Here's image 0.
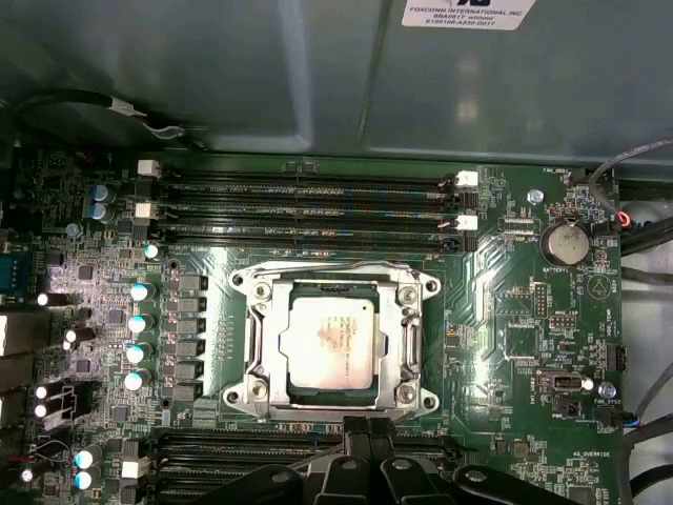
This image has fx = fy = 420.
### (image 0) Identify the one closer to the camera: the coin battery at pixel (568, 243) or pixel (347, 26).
Pixel (347, 26)

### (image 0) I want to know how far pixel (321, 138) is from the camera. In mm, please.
~190 millimetres

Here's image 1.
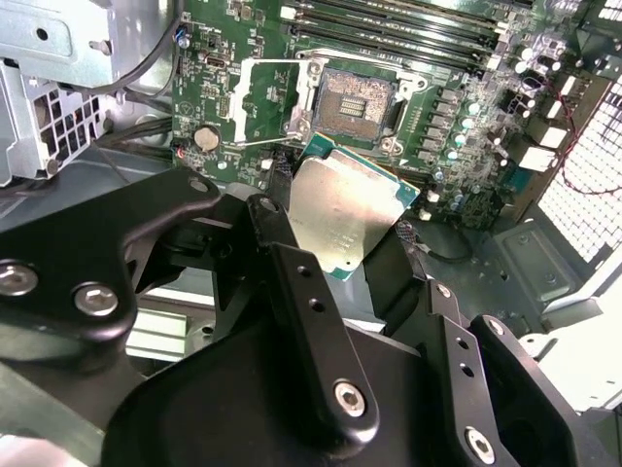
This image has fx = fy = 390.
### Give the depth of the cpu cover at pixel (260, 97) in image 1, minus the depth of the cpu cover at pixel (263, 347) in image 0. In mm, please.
112 millimetres

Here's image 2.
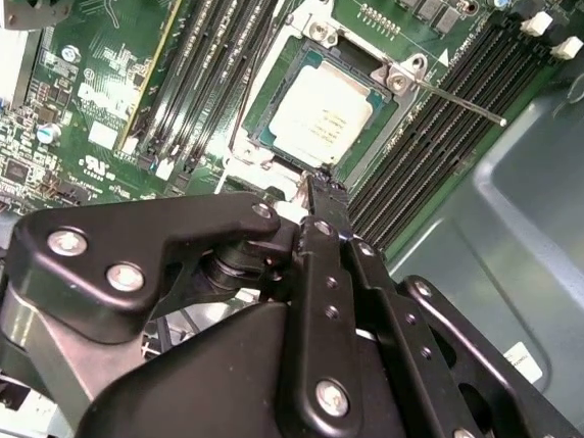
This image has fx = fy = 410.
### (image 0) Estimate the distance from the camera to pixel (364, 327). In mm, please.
~194 millimetres

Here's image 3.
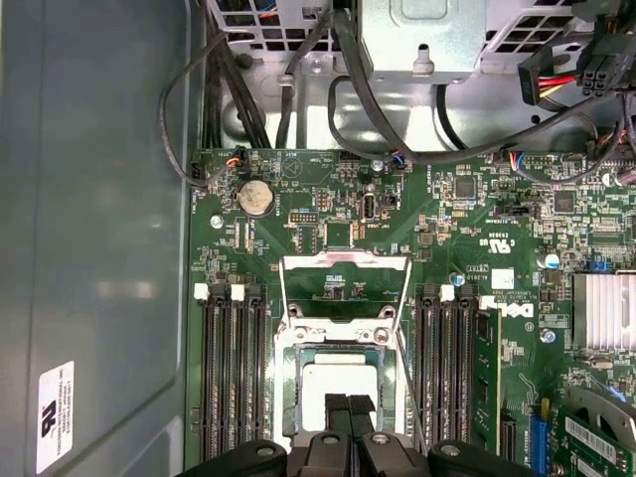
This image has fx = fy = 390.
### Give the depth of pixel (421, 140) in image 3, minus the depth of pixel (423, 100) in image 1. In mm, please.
-57 millimetres

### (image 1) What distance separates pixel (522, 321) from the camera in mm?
~258 millimetres

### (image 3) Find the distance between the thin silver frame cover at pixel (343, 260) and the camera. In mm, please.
~228 millimetres

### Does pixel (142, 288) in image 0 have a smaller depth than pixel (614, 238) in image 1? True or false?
True

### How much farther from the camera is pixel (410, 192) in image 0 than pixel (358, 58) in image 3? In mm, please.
45 millimetres

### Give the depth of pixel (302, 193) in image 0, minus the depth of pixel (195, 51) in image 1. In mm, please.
-82 millimetres

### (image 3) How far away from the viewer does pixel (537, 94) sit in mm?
~198 millimetres

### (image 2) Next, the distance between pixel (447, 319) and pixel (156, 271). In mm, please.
~79 millimetres

